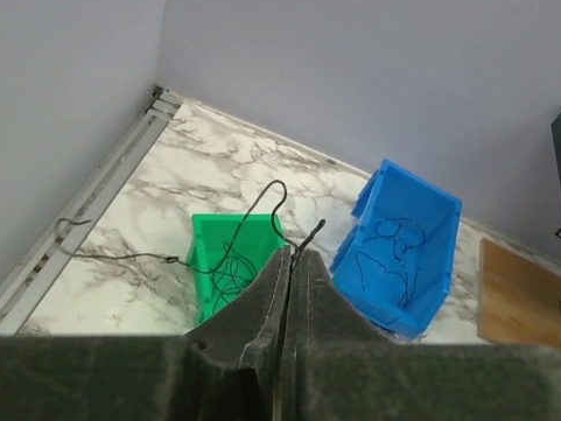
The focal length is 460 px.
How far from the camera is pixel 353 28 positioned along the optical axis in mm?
700

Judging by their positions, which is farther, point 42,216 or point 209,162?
point 209,162

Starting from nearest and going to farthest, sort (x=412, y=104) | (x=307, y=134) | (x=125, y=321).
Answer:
1. (x=125, y=321)
2. (x=412, y=104)
3. (x=307, y=134)

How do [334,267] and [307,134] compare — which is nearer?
[334,267]

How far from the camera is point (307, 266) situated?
121mm

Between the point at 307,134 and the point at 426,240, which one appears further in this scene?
the point at 307,134

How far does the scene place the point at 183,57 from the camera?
81.7 cm

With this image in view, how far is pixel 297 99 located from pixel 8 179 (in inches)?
18.75

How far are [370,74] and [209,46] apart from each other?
279mm

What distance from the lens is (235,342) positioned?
2.97 inches

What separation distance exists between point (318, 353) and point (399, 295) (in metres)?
0.72

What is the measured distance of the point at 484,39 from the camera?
2.157ft

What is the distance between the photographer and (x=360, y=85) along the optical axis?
2.515ft

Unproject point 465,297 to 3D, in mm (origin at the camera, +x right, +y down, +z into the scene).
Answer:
(322, 152, 770)

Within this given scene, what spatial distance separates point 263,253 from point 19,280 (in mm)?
309

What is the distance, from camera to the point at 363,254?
748 mm

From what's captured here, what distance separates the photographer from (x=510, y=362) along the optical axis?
32 mm

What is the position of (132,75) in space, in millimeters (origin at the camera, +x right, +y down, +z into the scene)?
(-230, -212, 729)

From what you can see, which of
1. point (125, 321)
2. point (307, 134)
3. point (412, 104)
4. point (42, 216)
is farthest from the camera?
point (307, 134)

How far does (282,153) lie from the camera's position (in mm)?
848

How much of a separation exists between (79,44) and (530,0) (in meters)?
0.59

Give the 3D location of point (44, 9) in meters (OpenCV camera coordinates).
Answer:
(-0.222, -0.190, 0.445)

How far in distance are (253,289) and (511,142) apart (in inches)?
31.04
